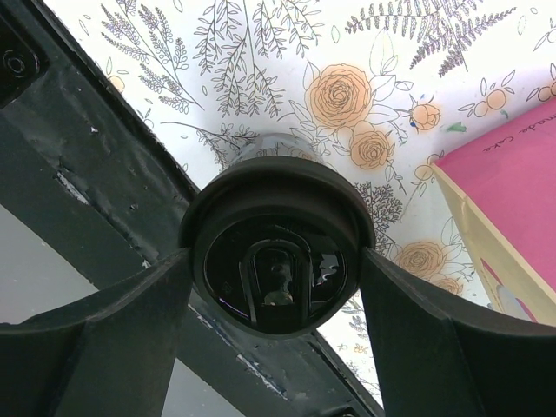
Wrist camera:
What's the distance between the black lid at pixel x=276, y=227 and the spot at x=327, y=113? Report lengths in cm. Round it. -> Around 11 centimetres.
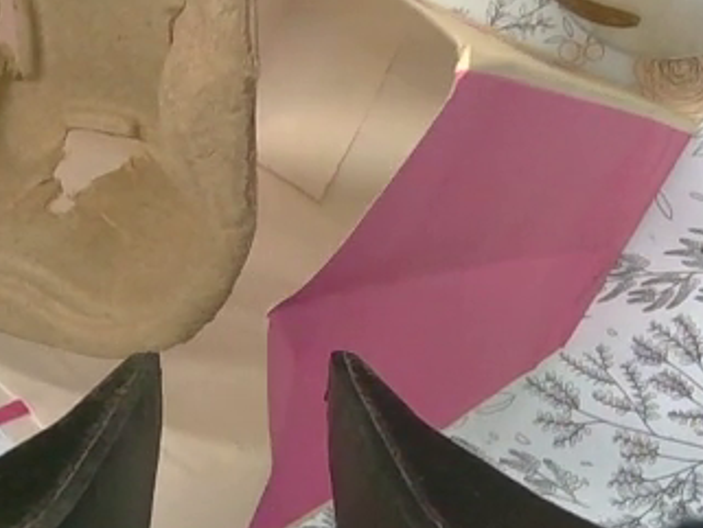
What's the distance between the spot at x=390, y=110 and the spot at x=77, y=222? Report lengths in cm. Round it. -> Around 25 centimetres.
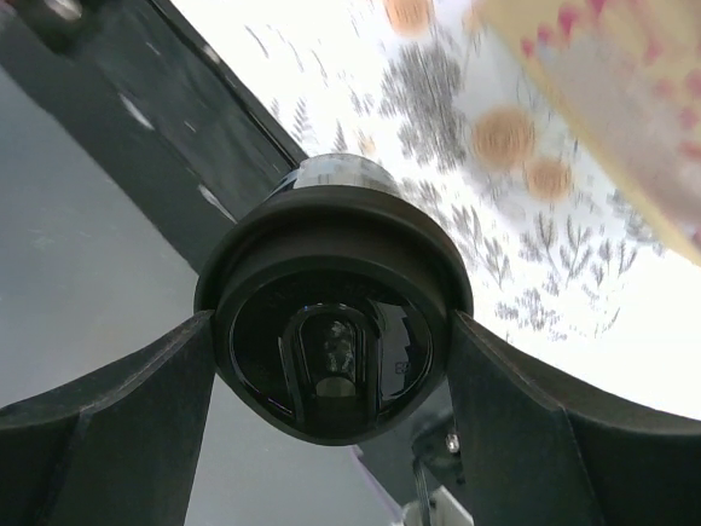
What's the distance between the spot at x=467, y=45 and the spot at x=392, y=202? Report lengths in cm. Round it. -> Around 22 centimetres.
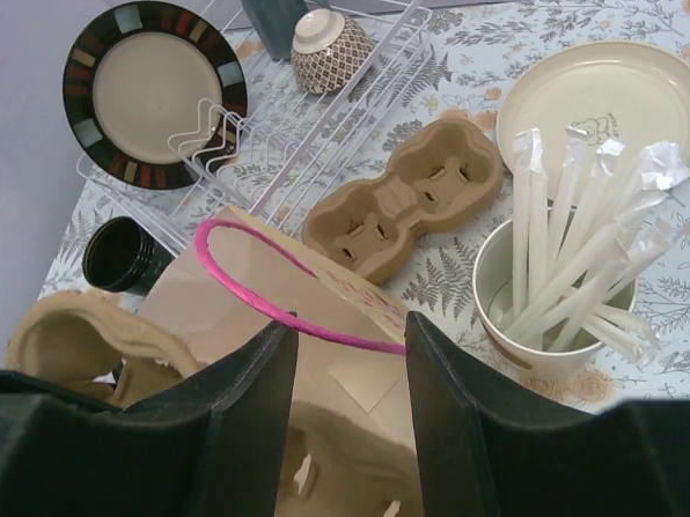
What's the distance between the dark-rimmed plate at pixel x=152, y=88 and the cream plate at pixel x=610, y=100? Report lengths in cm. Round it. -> Around 53 centimetres.
